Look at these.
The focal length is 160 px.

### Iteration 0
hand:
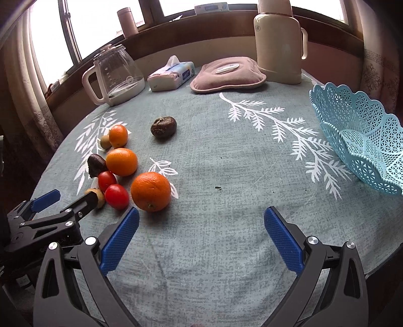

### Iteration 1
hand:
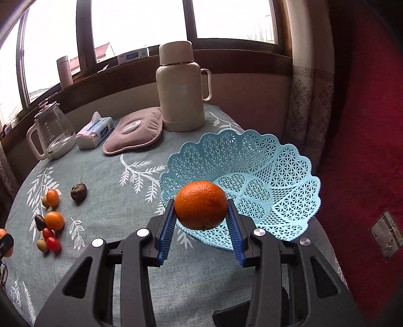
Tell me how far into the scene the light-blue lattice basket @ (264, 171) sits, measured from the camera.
about 25.3 cm
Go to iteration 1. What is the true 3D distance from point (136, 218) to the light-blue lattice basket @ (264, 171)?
about 22.4 cm
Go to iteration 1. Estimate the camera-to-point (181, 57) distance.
about 30.5 cm
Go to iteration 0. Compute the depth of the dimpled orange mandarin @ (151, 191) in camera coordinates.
about 13.0 cm
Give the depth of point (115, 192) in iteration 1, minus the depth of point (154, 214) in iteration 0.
10.7 cm
